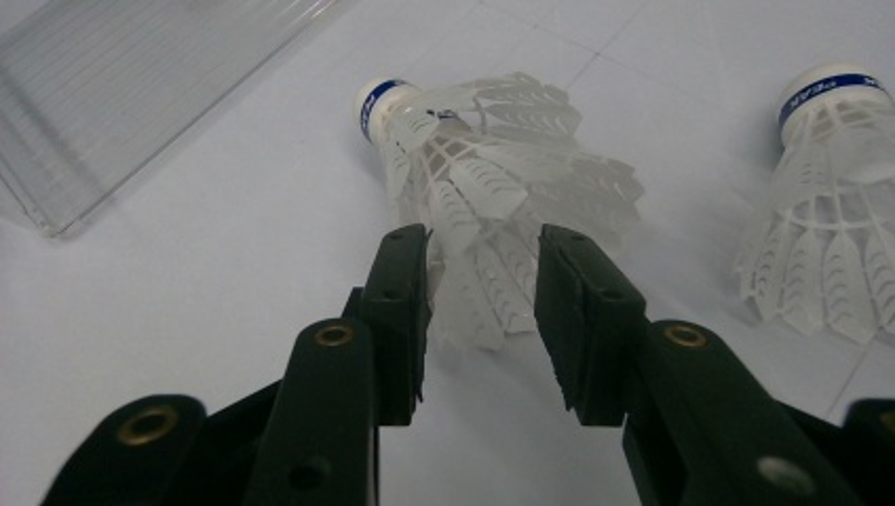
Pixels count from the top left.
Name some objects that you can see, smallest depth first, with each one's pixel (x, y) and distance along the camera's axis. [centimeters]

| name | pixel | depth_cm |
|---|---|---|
| white shuttlecock | [820, 251] | 13.7 |
| clear plastic tray | [91, 91] | 22.3 |

